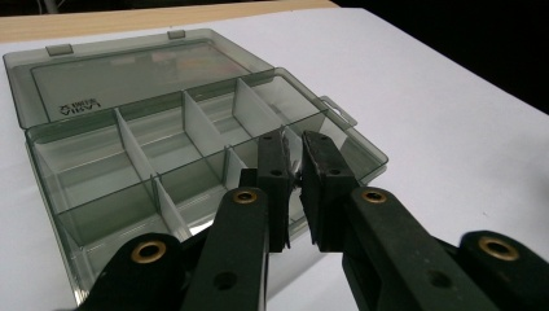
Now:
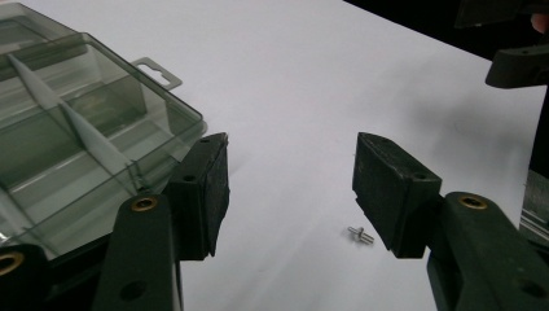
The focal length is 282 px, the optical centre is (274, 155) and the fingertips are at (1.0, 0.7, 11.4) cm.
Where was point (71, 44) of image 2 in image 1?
[269, 76]
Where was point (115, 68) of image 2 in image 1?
[304, 101]
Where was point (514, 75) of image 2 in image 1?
out of view
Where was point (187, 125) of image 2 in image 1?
[370, 165]
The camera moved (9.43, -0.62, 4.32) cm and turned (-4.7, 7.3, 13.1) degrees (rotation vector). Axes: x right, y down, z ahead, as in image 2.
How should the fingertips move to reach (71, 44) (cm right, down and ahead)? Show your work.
Match in image 1: (269, 76)
Lens distortion: small
With the camera's turn undone = (269, 76) rotated by (4.7, -7.3, -13.1) degrees = (211, 57)
Shift in x = 211 - 71 = 140 px
Pixels from centre = 211 - 274 = -63 px
Depth = (focal length * move right - pixels from centre * move ahead) / shift = (282 * 9.43 - (-63) * 4.32) / 140 = (2659.26 - (-272.16)) / 140 = 2931.42 / 140 = 20.9 cm
Right of the camera ≈ -15.2 cm
Down from the camera ≈ -8.3 cm
From the fingertips = (right, down, depth) - fingertips = (-15.2, -8.3, 20.9) - (1.0, 0.7, 11.4) = (-16.2, -9.0, 9.5) cm
Would closing now pinch that exact spot? no
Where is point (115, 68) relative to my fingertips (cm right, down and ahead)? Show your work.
Match in image 1: (304, 101)
Lens distortion: small
With the camera's turn undone = (304, 101) rotated by (4.7, -7.3, -13.1) degrees = (253, 76)
Shift in x = 253 - 115 = 138 px
Pixels from centre = 253 - 274 = -21 px
Depth = (focal length * move right - pixels from centre * move ahead) / shift = (282 * 9.43 - (-21) * 4.32) / 138 = (2659.26 - (-90.72)) / 138 = 2749.98 / 138 = 19.9 cm
Right of the camera = (x - centre x) * depth / focal length = (115 - 274) * 19.9 / 282 = -11.2 cm
Down from the camera = (y - centre y) * depth / focal length = (68 - 155) * 19.9 / 282 = -6.1 cm
From the fingertips = (right, down, depth) - fingertips = (-11.2, -6.1, 19.9) - (1.0, 0.7, 11.4) = (-12.2, -6.8, 8.5) cm
Would closing now pinch that exact spot? no
